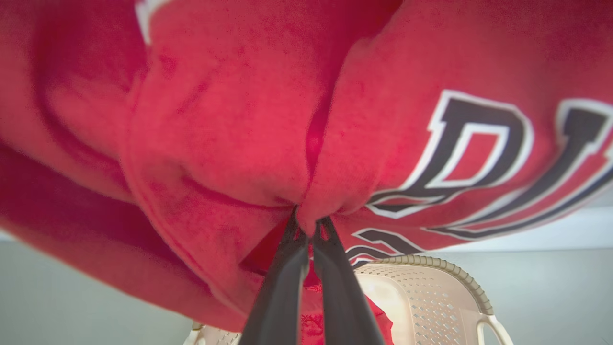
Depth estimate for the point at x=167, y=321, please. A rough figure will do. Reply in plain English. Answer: I'd estimate 12 in.
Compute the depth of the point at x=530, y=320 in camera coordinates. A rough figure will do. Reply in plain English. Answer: 14 in from the camera.
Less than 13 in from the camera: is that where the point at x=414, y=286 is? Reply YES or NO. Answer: YES
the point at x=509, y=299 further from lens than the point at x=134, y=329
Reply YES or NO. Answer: YES
